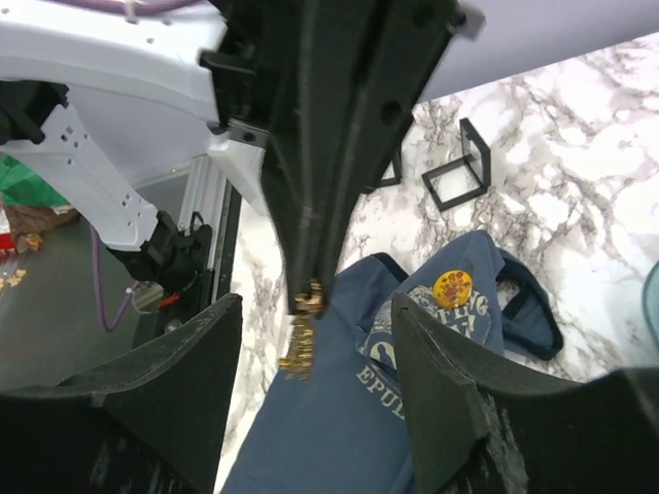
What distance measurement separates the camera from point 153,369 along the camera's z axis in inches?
3.17

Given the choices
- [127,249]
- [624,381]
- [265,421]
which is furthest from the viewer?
[127,249]

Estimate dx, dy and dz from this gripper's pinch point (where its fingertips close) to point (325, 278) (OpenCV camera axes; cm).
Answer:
(0.4, -0.9, 0.1)

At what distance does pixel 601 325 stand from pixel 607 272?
0.209 ft

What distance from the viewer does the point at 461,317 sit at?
15.77 inches

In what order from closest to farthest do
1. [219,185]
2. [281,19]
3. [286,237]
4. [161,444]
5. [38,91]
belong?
[161,444], [281,19], [286,237], [38,91], [219,185]

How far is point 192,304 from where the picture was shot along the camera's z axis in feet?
2.026

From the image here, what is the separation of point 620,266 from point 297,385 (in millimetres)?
392

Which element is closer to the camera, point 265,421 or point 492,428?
point 492,428

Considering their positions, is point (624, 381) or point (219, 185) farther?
point (219, 185)

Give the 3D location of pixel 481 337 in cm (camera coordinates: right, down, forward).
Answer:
(14.1, 8.3, 38.2)

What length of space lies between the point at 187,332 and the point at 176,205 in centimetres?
71.9

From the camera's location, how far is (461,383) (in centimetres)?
6.8

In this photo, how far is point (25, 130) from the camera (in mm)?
341

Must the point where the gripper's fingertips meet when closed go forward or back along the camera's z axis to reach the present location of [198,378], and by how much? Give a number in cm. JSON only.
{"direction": "back", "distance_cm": 5.2}

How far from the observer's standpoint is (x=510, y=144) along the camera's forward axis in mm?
573

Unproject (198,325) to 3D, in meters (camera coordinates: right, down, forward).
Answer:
(-0.037, 0.021, 0.110)

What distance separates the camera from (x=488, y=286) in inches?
15.78

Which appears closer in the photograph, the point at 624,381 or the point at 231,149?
the point at 624,381

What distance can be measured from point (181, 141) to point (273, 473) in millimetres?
621

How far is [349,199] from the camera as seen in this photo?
149 millimetres

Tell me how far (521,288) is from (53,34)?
1.550ft

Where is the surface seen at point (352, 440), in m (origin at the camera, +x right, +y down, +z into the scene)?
(0.022, 0.209, 0.439)

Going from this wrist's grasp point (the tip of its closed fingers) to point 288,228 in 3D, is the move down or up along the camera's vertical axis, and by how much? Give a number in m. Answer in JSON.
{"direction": "up", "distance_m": 0.028}

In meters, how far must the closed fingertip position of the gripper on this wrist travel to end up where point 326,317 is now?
0.378

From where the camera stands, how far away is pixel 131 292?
2.207 ft

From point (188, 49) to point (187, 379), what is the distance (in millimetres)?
236
